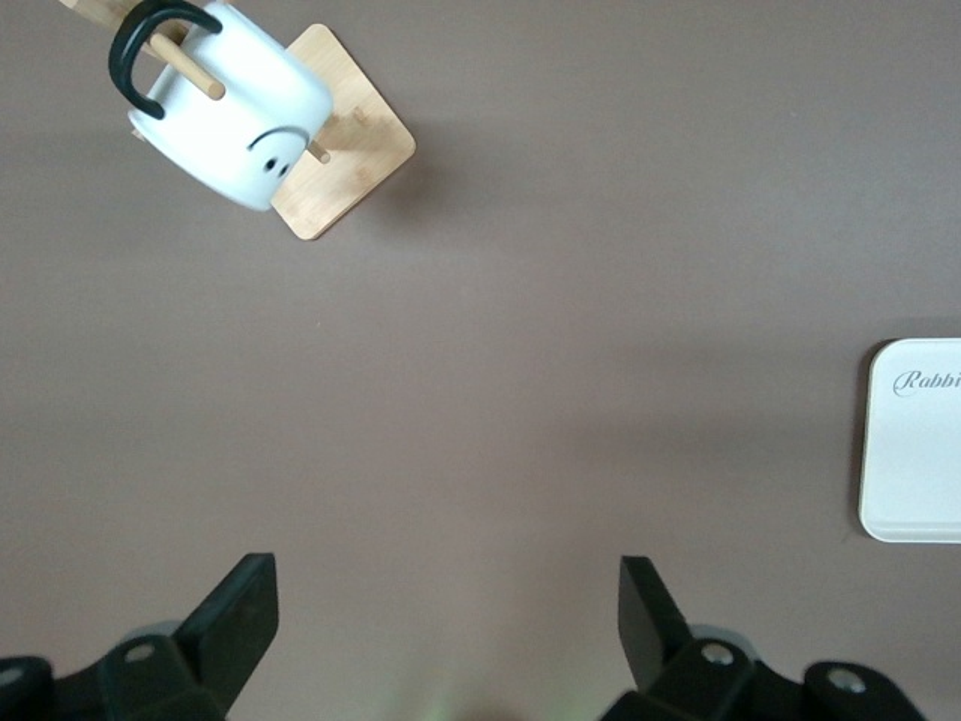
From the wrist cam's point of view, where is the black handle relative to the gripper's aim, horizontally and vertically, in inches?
6.6 in left and 8.4 in up, roughly.
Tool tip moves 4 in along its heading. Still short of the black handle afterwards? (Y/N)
Y
